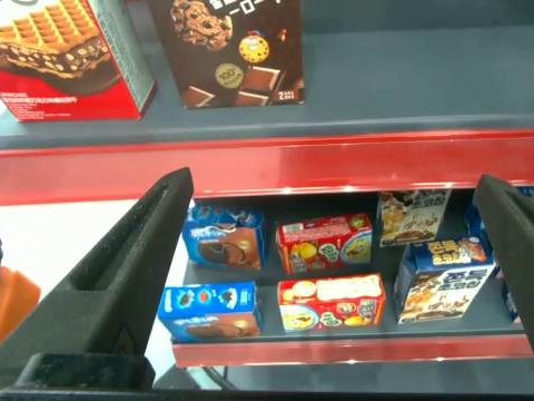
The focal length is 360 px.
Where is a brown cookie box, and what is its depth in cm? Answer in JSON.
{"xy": [231, 50], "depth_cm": 22.7}
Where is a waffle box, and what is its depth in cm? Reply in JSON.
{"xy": [55, 56], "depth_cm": 21.8}
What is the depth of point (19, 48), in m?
0.21
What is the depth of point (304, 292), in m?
0.48
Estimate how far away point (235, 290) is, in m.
0.48
